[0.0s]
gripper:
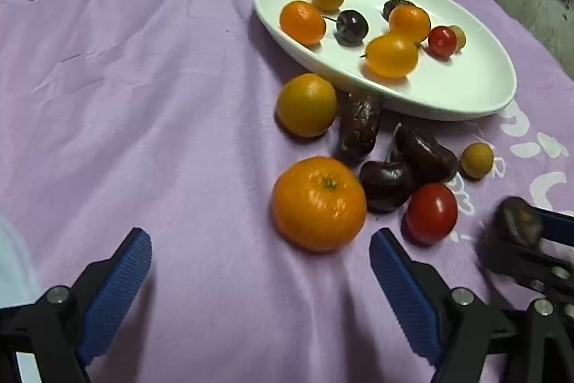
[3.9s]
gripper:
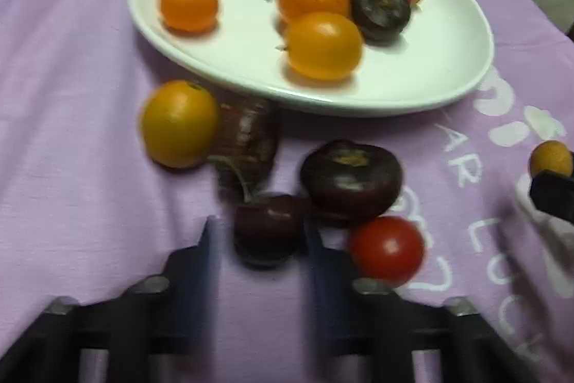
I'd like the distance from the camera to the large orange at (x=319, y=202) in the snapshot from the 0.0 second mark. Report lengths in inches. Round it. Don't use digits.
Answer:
five inches
